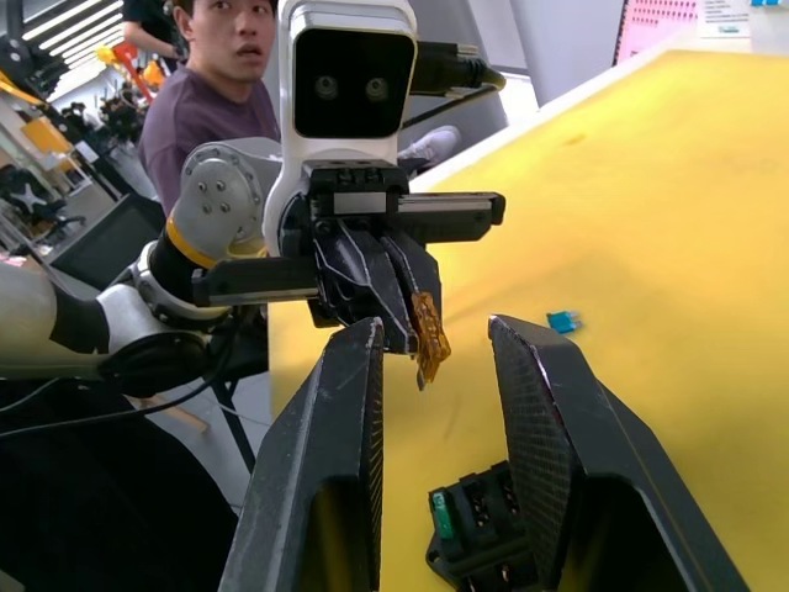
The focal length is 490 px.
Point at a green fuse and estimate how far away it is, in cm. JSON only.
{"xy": [441, 516], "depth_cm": 20.1}
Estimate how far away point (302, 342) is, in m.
0.418
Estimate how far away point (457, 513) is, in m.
0.206
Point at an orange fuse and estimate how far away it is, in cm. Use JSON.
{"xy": [429, 341], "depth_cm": 10.5}
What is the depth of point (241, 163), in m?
0.255
